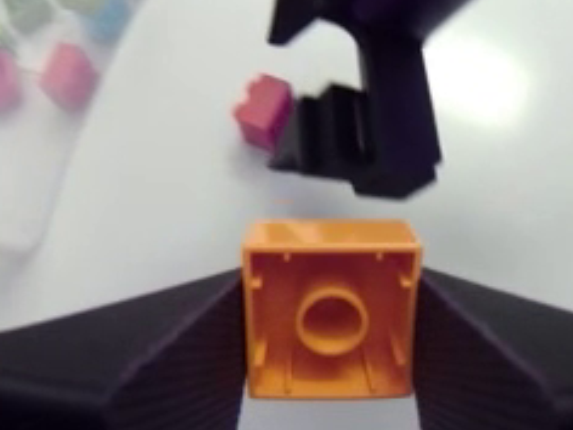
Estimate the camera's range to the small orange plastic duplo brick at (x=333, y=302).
~10.1 centimetres.
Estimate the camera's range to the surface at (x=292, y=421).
~27.6 centimetres.
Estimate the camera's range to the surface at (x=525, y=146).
~30.3 centimetres.
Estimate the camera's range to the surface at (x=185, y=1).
~35.9 centimetres.
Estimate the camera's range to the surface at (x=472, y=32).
~32.8 centimetres.
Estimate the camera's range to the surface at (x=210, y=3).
~35.5 centimetres.
